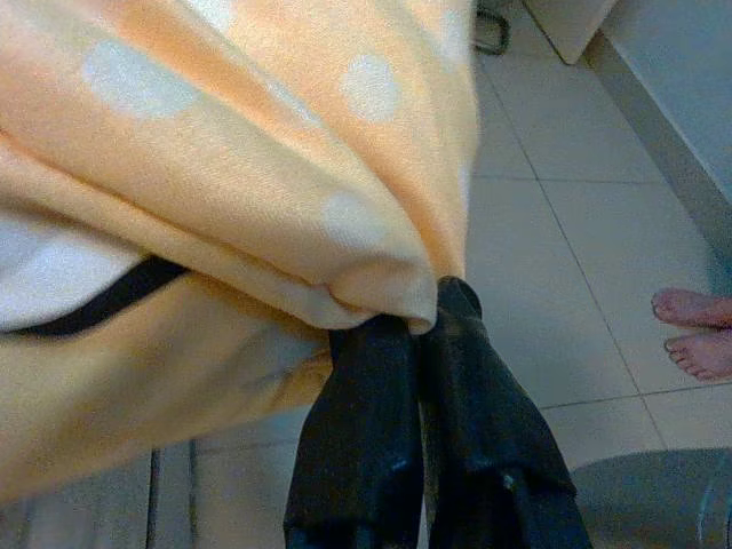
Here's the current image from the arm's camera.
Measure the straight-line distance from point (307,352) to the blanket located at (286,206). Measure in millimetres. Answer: 40 millimetres
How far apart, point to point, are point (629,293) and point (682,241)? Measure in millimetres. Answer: 264 millimetres
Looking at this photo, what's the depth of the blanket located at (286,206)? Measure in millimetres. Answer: 60 millimetres
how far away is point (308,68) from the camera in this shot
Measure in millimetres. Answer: 80 millimetres
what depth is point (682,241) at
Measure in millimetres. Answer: 1086 millimetres
